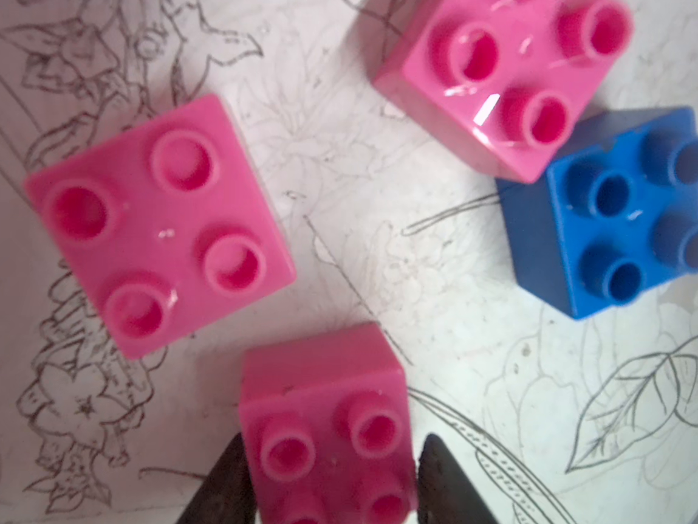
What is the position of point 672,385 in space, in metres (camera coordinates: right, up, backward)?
(0.092, -0.032, -0.121)

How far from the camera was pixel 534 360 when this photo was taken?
109 millimetres

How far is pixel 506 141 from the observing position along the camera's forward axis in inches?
2.77

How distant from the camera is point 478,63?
65 mm

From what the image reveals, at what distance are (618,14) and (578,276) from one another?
0.044 metres

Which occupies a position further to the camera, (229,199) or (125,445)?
(125,445)

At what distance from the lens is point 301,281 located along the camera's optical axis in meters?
0.091

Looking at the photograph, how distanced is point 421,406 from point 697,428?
89mm

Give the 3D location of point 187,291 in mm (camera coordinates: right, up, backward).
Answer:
(-26, -4, -66)

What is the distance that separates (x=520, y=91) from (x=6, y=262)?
0.327 ft

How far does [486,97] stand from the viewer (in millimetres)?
68

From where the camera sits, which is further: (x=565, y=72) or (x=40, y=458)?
(x=40, y=458)

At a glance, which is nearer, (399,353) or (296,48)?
(296,48)

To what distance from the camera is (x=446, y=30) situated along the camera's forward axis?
6.4cm

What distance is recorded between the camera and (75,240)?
58 millimetres

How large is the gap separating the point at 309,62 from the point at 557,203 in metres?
0.054

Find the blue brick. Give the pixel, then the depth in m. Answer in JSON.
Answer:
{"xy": [610, 212], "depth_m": 0.076}

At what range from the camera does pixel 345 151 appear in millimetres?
85
